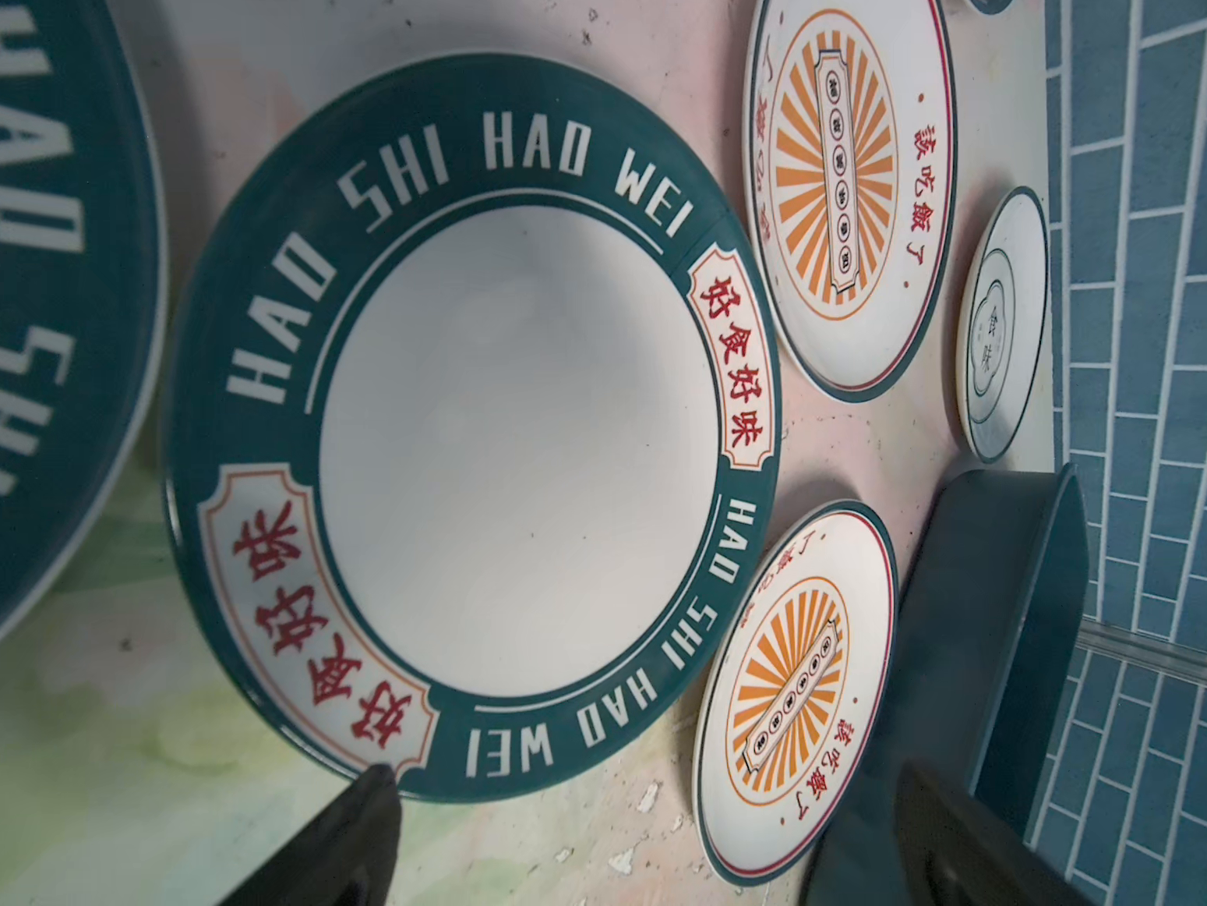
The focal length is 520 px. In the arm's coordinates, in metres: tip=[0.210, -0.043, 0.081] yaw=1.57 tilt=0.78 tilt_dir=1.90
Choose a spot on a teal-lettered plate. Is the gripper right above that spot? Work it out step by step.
Teal-lettered plate: pixel (474, 387)
Spot straight below the gripper: (459, 630)
Error right in the picture ≈ 0.010 m
Error up in the picture ≈ 0.061 m
Picture right, in the arm's axes = (cos(yaw), sin(yaw)) = (cos(1.57), sin(1.57)) = (0.001, 1.000)
Picture up, in the arm's axes = (-sin(yaw), cos(yaw)) = (-1.000, 0.001)
Move = error right × picture right + error up × picture up = 0.010 × (0.001, 1.000) + 0.061 × (-1.000, 0.001) = (-0.061, 0.010) m
Goal = tip + move = (0.210, -0.043) + (-0.061, 0.010) = (0.149, -0.033) m
Length of the move = √((-0.061)² + 0.010²) = 0.062 m
Lined up (within 0.02 m)? 0.062 ≥ 0.02, so no
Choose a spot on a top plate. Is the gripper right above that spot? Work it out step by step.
Top plate: pixel (848, 108)
Spot straight below the gripper: (459, 630)
Error right in the picture ≈ 0.193 m
Error up in the picture ≈ 0.167 m
Picture right, in the arm's axes = (cos(yaw), sin(yaw)) = (cos(1.57), sin(1.57)) = (0.001, 1.000)
Picture up, in the arm's axes = (-sin(yaw), cos(yaw)) = (-1.000, 0.001)
Move = error right × picture right + error up × picture up = 0.193 × (0.001, 1.000) + 0.167 × (-1.000, 0.001) = (-0.167, 0.193) m
Goal = tip + move = (0.210, -0.043) + (-0.167, 0.193) = (0.043, 0.150) m
Length of the move = √((-0.167)² + 0.193²) = 0.255 m
Lined up (within 0.02 m)? 0.255 ≥ 0.02, so no
